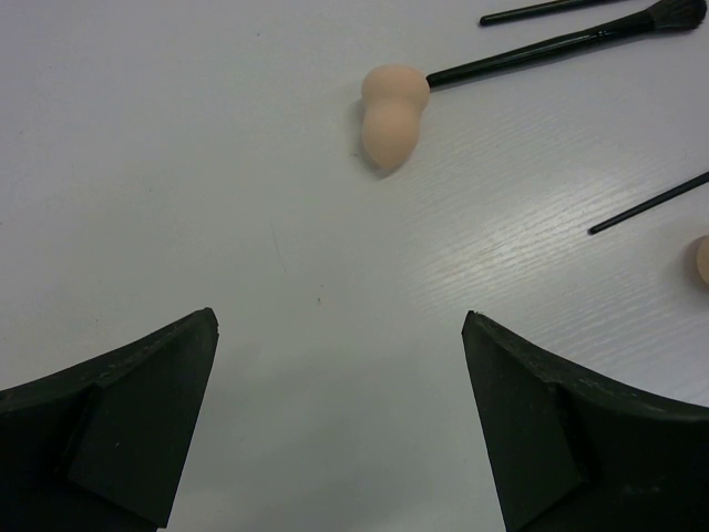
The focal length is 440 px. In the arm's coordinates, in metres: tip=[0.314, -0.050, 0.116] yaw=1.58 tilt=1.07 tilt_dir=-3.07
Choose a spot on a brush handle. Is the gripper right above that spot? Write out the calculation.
Brush handle: at (634, 24)
Where the gripper would land: (368, 334)
Offset right in the picture ~ 0.167 m
Offset up in the picture ~ 0.183 m
Picture right, in the arm's axes = (cos(yaw), sin(yaw)) = (cos(1.58), sin(1.58)) = (-0.009, 1.000)
Picture up, in the arm's axes = (-sin(yaw), cos(yaw)) = (-1.000, -0.009)
Move = offset right * picture right + offset up * picture up = 0.167 * (-0.009, 1.000) + 0.183 * (-1.000, -0.009) = (-0.185, 0.165) m
Goal = tip + move = (0.314, -0.050) + (-0.185, 0.165) = (0.129, 0.115) m
Distance to move = sqrt((-0.185)**2 + 0.165**2) = 0.248 m
Lined up (within 0.02 m)? 0.248 >= 0.02, so no
